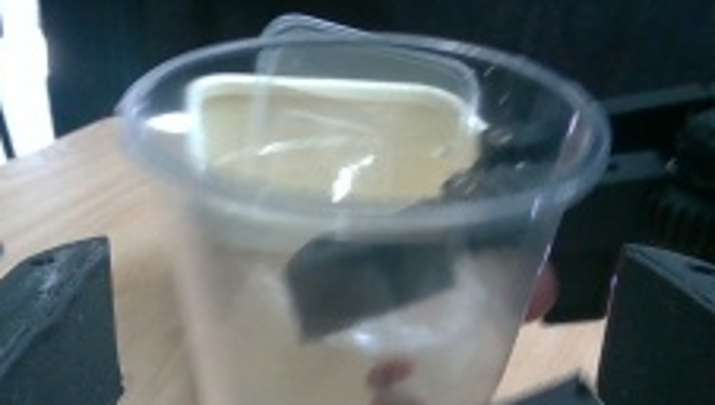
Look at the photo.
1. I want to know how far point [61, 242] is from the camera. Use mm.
About 470 millimeters.
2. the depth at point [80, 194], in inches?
It's 20.8 inches away.
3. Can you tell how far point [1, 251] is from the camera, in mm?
That's 450 millimeters.
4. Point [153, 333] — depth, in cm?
Somewhere near 40.3 centimeters.
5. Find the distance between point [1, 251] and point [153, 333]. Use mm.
Around 138 millimeters, point to point.
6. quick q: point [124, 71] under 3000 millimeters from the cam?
yes
